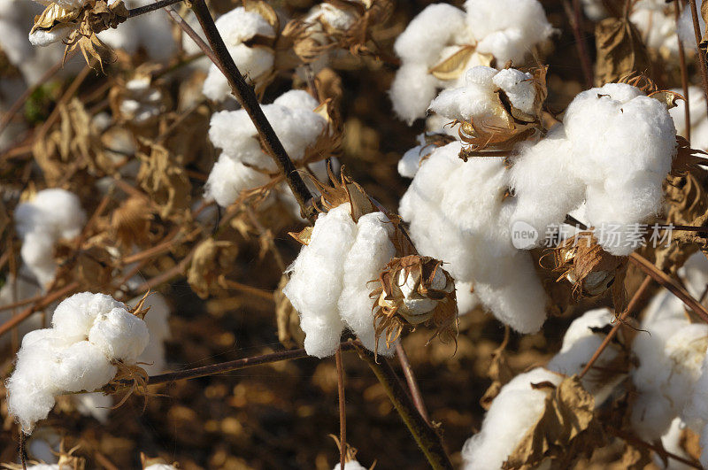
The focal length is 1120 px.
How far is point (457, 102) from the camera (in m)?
0.544
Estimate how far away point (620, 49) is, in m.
0.738
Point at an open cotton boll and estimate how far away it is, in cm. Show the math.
Location: (322, 281)
Opposite edges: (311, 355), (334, 208)
Span in pixels = √((334 − 311)² + (355 − 208)²) = 149 px
Real span ≈ 7.0 cm
Distance = focal length × real span ÷ span in pixels = 1120 × 7.0 ÷ 149 = 52.6 cm
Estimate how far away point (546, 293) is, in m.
0.639
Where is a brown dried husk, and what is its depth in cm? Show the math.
Location: (398, 311)
Opposite edges: (371, 293), (457, 307)
Span in pixels = √((457 − 371)² + (307 − 293)²) = 87 px
Real span ≈ 4.0 cm
Distance = focal length × real span ÷ span in pixels = 1120 × 4.0 ÷ 87 = 51.5 cm
